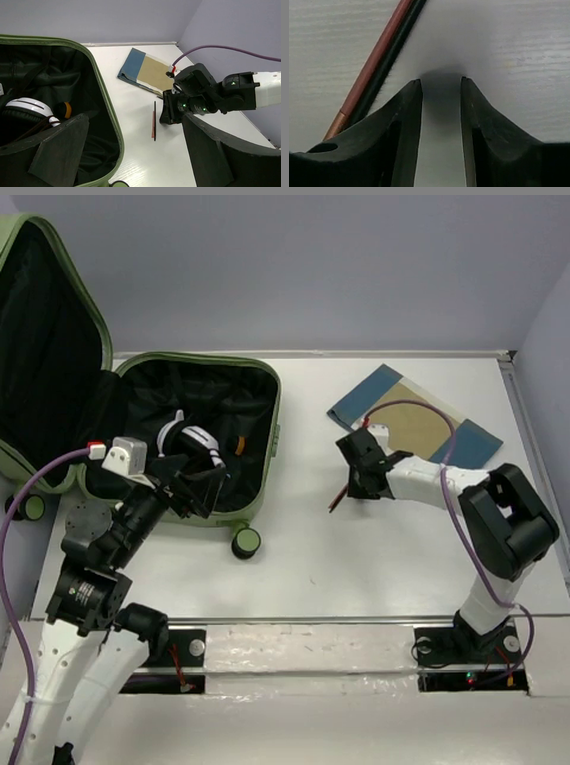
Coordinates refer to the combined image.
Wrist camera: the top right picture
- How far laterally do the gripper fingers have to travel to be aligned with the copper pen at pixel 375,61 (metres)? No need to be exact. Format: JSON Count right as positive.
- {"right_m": -0.03}
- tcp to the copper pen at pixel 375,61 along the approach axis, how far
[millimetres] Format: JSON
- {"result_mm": 8}
